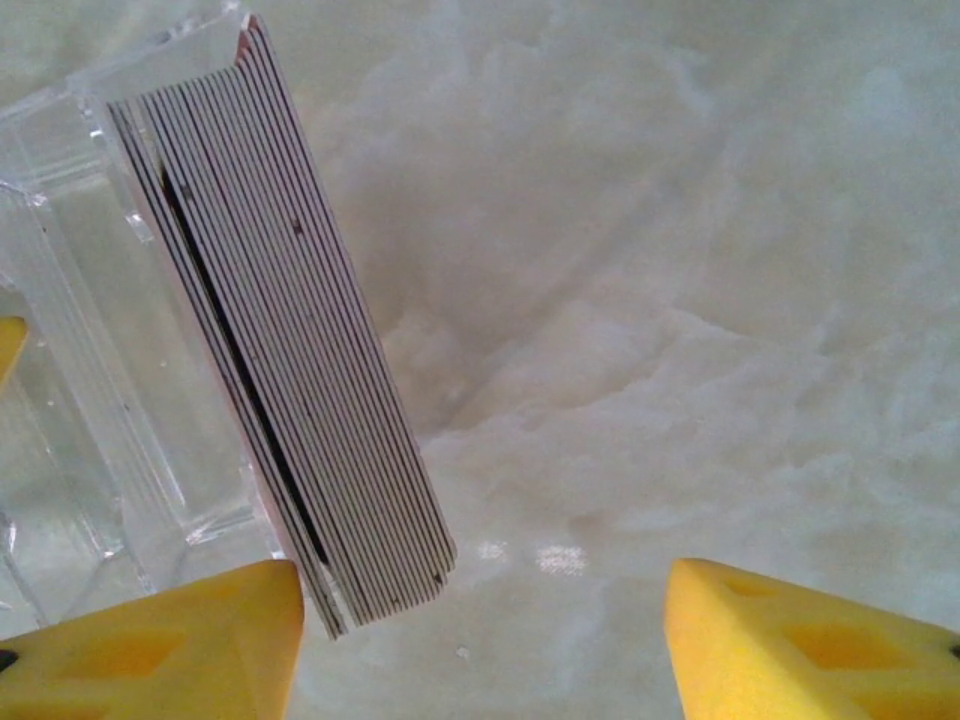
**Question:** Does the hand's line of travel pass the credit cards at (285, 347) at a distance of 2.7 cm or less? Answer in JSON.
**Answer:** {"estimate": false}

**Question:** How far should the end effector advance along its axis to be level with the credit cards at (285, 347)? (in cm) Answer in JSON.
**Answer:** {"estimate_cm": 0.9}

